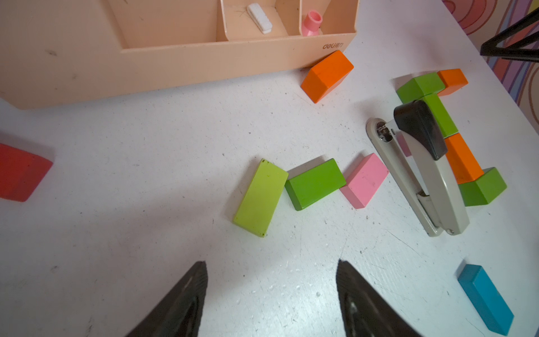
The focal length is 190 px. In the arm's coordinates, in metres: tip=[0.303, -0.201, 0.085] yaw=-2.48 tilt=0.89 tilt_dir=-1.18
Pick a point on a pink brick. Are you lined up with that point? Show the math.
Pink brick: pixel (365, 179)
Going straight down, the gripper lands at: (244, 261)
Error right in the picture ~ 0.126 m
Error up in the picture ~ 0.073 m
Picture right, in the arm's axes = (cos(yaw), sin(yaw)) = (cos(-2.48), sin(-2.48)) = (-0.789, -0.614)
Picture up, in the arm's axes = (-sin(yaw), cos(yaw)) = (0.614, -0.789)
Move = error right * picture right + error up * picture up = 0.126 * (-0.789, -0.614) + 0.073 * (0.614, -0.789) = (-0.055, -0.135) m
Goal = tip + move = (0.303, -0.201) + (-0.055, -0.135) = (0.248, -0.336) m
Length of the move = sqrt((-0.055)**2 + (-0.135)**2) = 0.146 m
Lined up (within 0.02 m)? 0.146 >= 0.02, so no
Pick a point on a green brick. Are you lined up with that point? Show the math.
Green brick: pixel (307, 187)
Going straight down, the gripper lands at: (244, 261)
Error right in the picture ~ 0.055 m
Error up in the picture ~ 0.060 m
Picture right, in the arm's axes = (cos(yaw), sin(yaw)) = (cos(-2.48), sin(-2.48)) = (-0.789, -0.614)
Picture up, in the arm's axes = (-sin(yaw), cos(yaw)) = (0.614, -0.789)
Move = error right * picture right + error up * picture up = 0.055 * (-0.789, -0.614) + 0.060 * (0.614, -0.789) = (-0.007, -0.081) m
Goal = tip + move = (0.303, -0.201) + (-0.007, -0.081) = (0.296, -0.282) m
Length of the move = sqrt((-0.007)**2 + (-0.081)**2) = 0.081 m
Lined up (within 0.02 m)? 0.081 >= 0.02, so no
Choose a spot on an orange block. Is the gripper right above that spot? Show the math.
Orange block: pixel (326, 75)
Going straight down, the gripper lands at: (244, 261)
Error right in the picture ~ 0.078 m
Error up in the picture ~ 0.178 m
Picture right, in the arm's axes = (cos(yaw), sin(yaw)) = (cos(-2.48), sin(-2.48)) = (-0.789, -0.614)
Picture up, in the arm's axes = (-sin(yaw), cos(yaw)) = (0.614, -0.789)
Move = error right * picture right + error up * picture up = 0.078 * (-0.789, -0.614) + 0.178 * (0.614, -0.789) = (0.048, -0.188) m
Goal = tip + move = (0.303, -0.201) + (0.048, -0.188) = (0.351, -0.389) m
Length of the move = sqrt(0.048**2 + (-0.188)**2) = 0.194 m
Lined up (within 0.02 m)? 0.194 >= 0.02, so no
